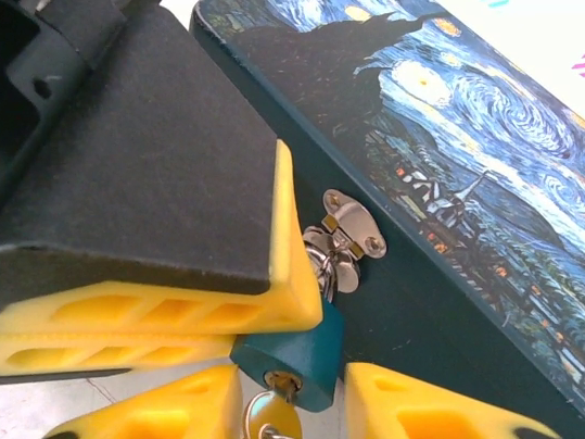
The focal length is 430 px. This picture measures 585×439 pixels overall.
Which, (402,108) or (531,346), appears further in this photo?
(402,108)

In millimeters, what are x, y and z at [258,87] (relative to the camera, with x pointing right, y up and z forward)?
(-10, 39, 126)

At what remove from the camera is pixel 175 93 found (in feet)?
0.209

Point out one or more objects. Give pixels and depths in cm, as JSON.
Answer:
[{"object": "flat rectangular tin box", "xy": [466, 148], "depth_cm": 13.8}, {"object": "small metal key", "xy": [266, 425], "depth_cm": 8.7}, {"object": "small teal-bodied padlock", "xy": [294, 356], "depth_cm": 8.6}]

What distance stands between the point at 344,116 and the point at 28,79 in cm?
9.1

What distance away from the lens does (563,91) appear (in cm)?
36.4

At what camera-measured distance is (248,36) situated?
136 mm

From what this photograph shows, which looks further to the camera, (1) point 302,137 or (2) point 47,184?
(1) point 302,137

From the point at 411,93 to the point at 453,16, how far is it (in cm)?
7.4

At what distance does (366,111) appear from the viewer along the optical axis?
13.3cm

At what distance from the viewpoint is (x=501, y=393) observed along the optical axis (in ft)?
0.344

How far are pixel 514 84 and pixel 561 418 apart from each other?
130 mm

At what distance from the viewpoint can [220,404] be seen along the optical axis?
0.072 m

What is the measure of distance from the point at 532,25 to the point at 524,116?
12.88 inches

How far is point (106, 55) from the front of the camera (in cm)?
6.1

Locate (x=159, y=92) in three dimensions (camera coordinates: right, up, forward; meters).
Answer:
(-0.019, 0.018, 0.062)

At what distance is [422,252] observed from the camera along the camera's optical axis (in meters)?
0.107

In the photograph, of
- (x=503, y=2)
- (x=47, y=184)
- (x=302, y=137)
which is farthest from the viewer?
(x=503, y=2)
